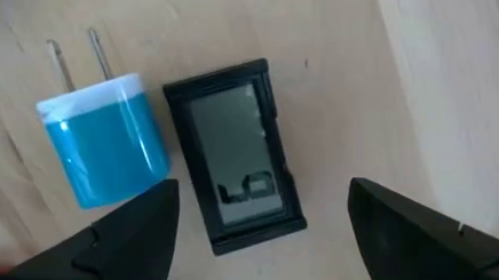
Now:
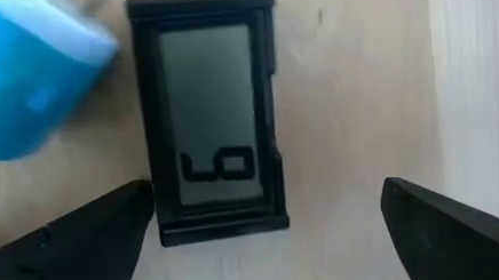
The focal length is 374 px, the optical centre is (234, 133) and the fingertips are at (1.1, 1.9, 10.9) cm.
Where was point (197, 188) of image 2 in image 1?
[233, 208]
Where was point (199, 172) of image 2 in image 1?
[233, 196]
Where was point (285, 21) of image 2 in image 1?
[280, 72]
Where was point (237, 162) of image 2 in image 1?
[260, 184]
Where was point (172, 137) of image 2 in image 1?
[209, 175]
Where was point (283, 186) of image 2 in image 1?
[297, 197]
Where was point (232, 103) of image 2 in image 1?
[250, 141]
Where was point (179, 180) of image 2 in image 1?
[219, 204]
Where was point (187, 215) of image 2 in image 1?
[229, 230]
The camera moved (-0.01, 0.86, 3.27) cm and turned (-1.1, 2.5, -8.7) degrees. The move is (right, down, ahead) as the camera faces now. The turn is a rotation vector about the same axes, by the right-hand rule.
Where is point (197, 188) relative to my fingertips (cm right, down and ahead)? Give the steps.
Match in image 1: (233, 208)
Lens distortion: small, but the point shifts too little to triangulate reliably
Estimated depth ≈ 9.7 cm
Right of the camera = (x − centre x) × depth ÷ focal length = (197 − 234) × 9.7 ÷ 374 = -1.0 cm
Down from the camera = (y − centre y) × depth ÷ focal length = (188 − 133) × 9.7 ÷ 374 = 1.4 cm
Offset = (right, down, depth) − fingertips = (-1.0, 1.4, 9.7) − (1.1, 1.9, 10.9) = (-2.1, -0.5, -1.2) cm
Would closing now pinch that exact spot? maybe
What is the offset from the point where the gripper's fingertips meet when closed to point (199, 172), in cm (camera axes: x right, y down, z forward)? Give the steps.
Match in image 1: (233, 196)
Lens distortion: small
Without the rotation = (233, 196) rotated by (1.1, -2.5, 8.7) degrees = (208, 187)
Parallax in y = 187 − 172 = 15 px
Pixels from centre = 187 − 133 = 54 px
Depth = (focal length × move down − pixels from centre × move ahead) ÷ parallax = (374 × 0.86 − 54 × 3.27) ÷ 15 = (321.64 − 176.58) ÷ 15 = 145.06 ÷ 15 = 9.7 cm
Right of the camera = (x − centre x) × depth ÷ focal length = (199 − 234) × 9.7 ÷ 374 = -0.9 cm
Down from the camera = (y − centre y) × depth ÷ focal length = (172 − 133) × 9.7 ÷ 374 = 1.0 cm
Offset = (right, down, depth) − fingertips = (-0.9, 1.0, 9.7) − (1.1, 1.9, 10.9) = (-2.0, -0.9, -1.2) cm
Would closing now pinch that exact spot? maybe
